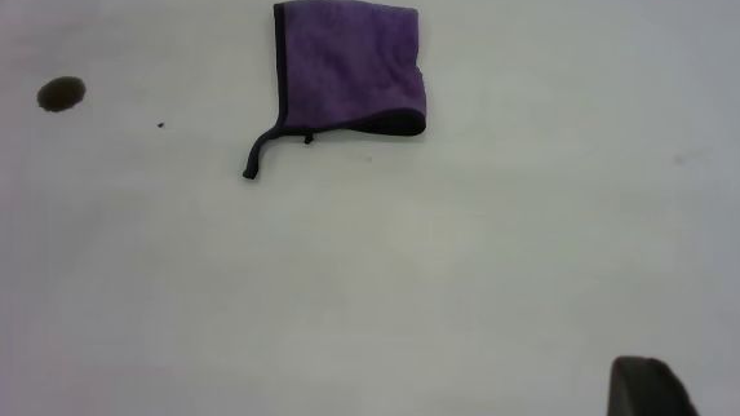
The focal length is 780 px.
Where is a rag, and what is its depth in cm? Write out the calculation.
Pixel: (348, 69)
Endpoints: (278, 89), (424, 89)
Apparent span = 424 - 278 = 146 px
True span ≈ 10.7 cm
Depth = focal length × true span / apparent span = 780 × 10.7 / 146 = 57.2 cm
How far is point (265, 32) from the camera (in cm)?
60.9
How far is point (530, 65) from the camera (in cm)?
60.2
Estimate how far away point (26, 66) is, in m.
0.585
